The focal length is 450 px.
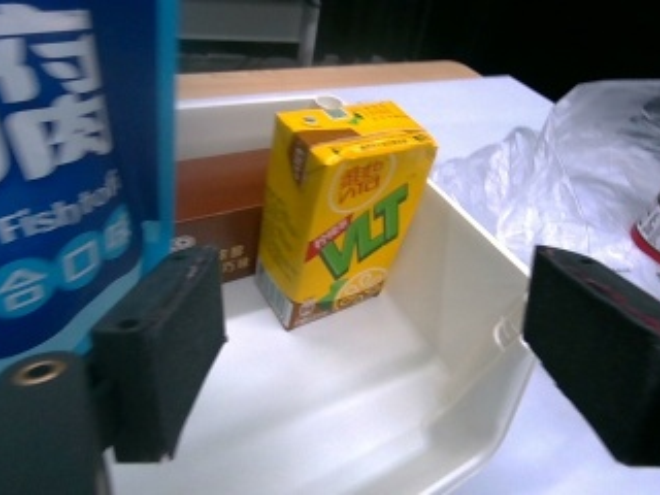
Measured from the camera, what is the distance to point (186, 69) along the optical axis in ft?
6.364

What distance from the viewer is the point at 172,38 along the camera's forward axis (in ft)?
0.407

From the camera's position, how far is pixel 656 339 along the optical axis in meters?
0.065

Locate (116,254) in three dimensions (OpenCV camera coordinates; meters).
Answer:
(-0.065, 0.002, 0.137)

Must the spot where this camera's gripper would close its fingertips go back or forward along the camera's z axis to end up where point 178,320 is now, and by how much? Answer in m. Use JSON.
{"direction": "back", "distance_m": 0.039}

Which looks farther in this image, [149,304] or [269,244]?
[269,244]

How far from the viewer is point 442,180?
0.313m

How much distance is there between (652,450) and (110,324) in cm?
8.7

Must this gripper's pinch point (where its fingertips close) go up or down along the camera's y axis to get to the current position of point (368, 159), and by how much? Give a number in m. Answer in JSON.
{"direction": "up", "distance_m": 0.043}

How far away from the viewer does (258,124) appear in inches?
10.25

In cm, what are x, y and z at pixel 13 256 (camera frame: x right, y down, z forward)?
(-7.7, 0.2, 10.9)

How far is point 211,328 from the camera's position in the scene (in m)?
0.091

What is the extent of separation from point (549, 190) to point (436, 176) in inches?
2.99

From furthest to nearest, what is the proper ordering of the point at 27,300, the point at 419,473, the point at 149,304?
the point at 419,473
the point at 27,300
the point at 149,304

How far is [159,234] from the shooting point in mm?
167

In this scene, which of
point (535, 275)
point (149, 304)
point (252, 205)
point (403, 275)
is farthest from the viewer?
point (403, 275)

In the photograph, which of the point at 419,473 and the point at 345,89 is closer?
the point at 419,473

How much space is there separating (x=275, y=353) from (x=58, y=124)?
153 mm

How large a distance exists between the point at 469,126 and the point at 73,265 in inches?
17.14

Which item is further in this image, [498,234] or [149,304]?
[498,234]

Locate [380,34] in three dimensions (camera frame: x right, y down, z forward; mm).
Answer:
(263, -1114, 2328)

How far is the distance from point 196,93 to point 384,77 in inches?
9.57

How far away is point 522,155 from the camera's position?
0.309 metres

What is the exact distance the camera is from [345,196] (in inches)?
7.54

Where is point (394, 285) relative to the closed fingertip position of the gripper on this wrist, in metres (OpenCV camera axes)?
(0.027, 0.015, 0.147)

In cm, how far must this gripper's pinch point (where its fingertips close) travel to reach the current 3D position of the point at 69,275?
8.2

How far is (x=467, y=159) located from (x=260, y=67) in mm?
1984
